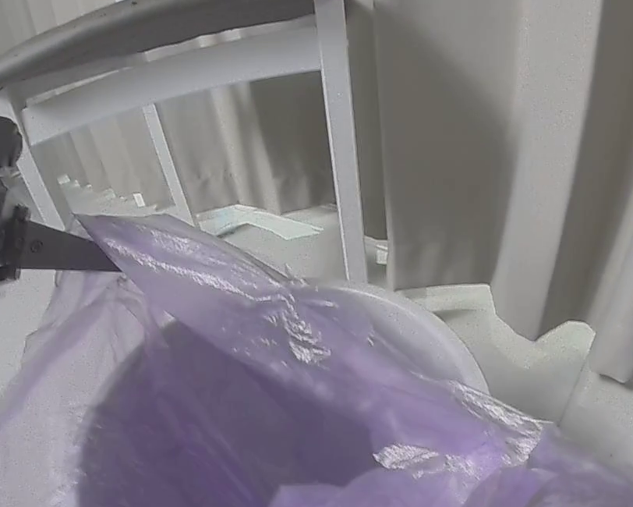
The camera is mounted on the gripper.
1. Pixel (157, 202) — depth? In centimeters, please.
About 115.6 cm.
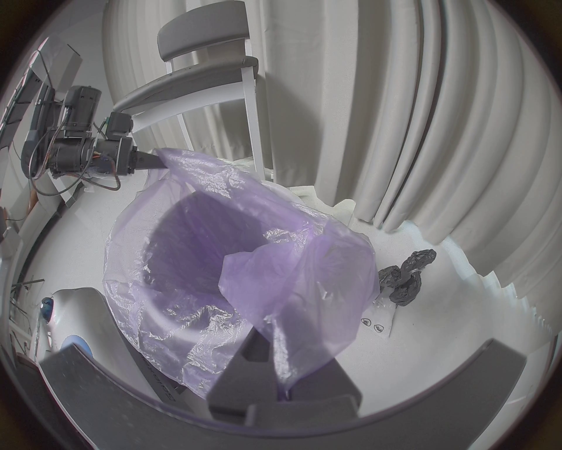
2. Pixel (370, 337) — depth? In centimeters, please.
About 25.9 cm.
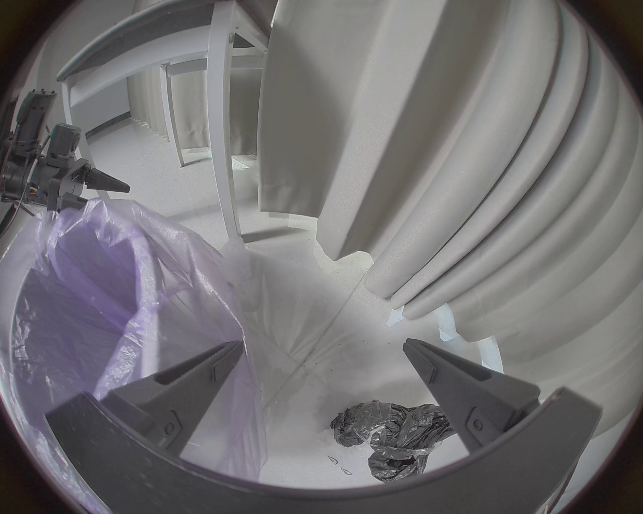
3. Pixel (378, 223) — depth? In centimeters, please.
About 33.0 cm.
